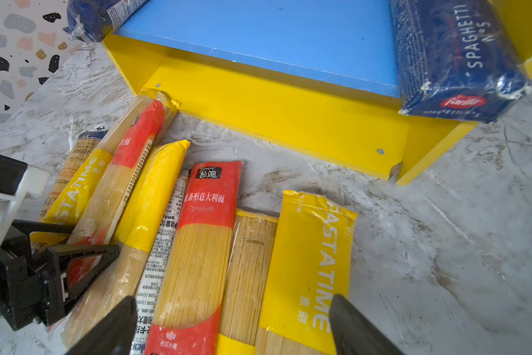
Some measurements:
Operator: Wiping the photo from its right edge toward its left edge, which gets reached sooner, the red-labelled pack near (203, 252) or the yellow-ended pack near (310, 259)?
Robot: The yellow-ended pack
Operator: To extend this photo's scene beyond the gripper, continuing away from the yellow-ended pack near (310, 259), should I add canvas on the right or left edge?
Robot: Left
